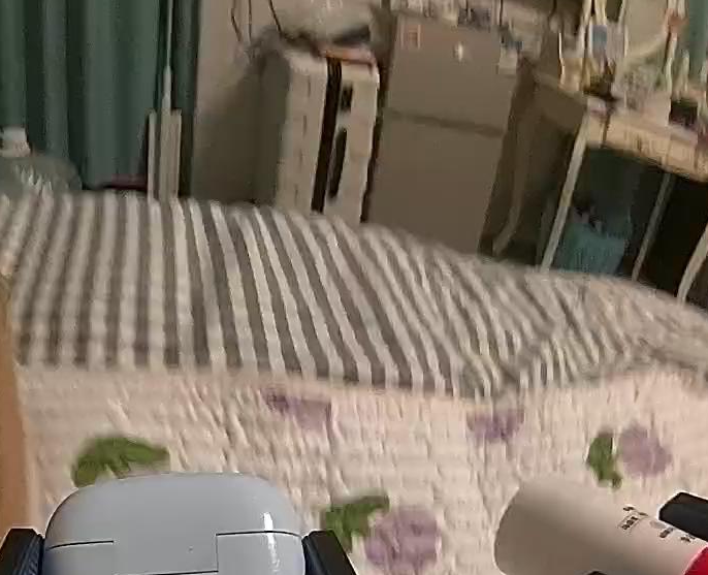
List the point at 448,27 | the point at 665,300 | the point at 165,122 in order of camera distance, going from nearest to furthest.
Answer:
1. the point at 665,300
2. the point at 448,27
3. the point at 165,122

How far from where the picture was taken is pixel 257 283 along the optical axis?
44.2 centimetres

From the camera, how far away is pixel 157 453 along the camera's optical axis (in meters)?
0.319

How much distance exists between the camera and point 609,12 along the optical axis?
208.2cm

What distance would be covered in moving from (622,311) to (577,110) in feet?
4.895

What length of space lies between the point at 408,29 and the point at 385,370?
1.539m

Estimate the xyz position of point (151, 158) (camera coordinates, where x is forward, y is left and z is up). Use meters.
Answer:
(2.173, 0.701, 0.475)

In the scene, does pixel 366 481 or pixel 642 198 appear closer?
pixel 366 481

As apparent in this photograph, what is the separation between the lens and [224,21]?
1987mm

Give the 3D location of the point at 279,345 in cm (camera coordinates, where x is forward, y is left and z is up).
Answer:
(40.4, 4.8, -3.7)

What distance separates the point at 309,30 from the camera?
1.794 metres

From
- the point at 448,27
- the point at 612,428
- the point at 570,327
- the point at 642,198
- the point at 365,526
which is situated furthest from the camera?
the point at 642,198

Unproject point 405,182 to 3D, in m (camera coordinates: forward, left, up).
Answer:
(1.944, -0.165, 0.321)

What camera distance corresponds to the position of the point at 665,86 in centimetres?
209.1

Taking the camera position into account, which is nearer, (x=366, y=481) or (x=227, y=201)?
(x=366, y=481)

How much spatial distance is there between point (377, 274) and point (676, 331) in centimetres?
33.6

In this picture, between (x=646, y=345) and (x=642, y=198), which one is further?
(x=642, y=198)

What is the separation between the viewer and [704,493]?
15.21 inches

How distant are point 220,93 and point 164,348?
1.897 m

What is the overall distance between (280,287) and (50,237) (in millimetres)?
182

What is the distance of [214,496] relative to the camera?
4.04 inches

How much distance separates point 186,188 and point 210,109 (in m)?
0.314

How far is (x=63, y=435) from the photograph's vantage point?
0.312 metres
